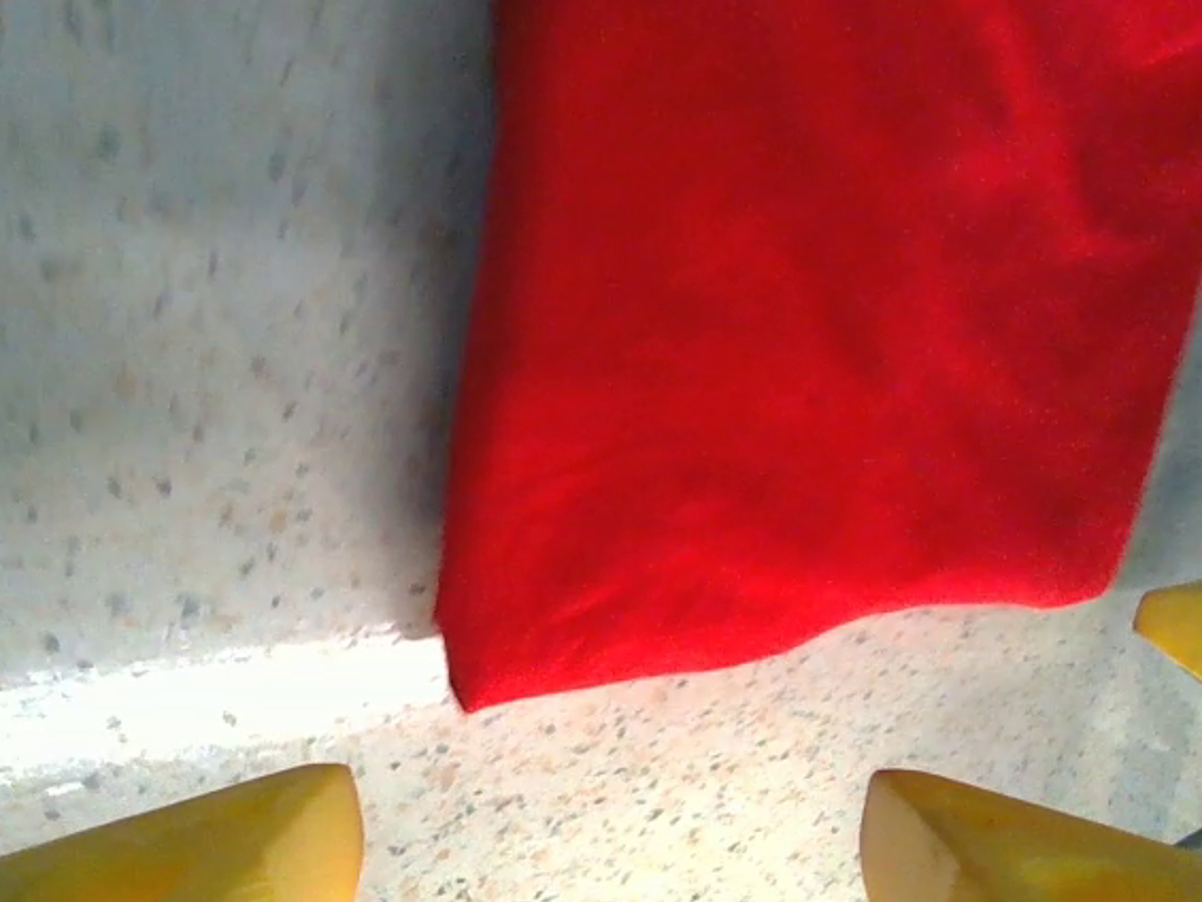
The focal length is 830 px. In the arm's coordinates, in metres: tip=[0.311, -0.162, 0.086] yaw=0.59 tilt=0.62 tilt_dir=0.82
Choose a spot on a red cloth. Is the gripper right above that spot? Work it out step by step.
Red cloth: at (841, 275)
Where the gripper would land: (379, 584)
Offset right in the image ≈ 0.078 m
Offset up in the image ≈ 0.054 m
Image right, in the arm's axes = (cos(yaw), sin(yaw)) = (cos(0.59), sin(0.59)) = (0.831, 0.556)
Image up, in the arm's axes = (-sin(yaw), cos(yaw)) = (-0.556, 0.831)
Move = offset right * image right + offset up * image up = 0.078 * (0.831, 0.556) + 0.054 * (-0.556, 0.831) = (0.035, 0.088) m
New position = tip + move = (0.311, -0.162) + (0.035, 0.088) = (0.346, -0.074) m
Distance to move = sqrt(0.035^2 + 0.088^2) = 0.095 m
Lined up (within 0.02 m)? 0.095 >= 0.02, so no
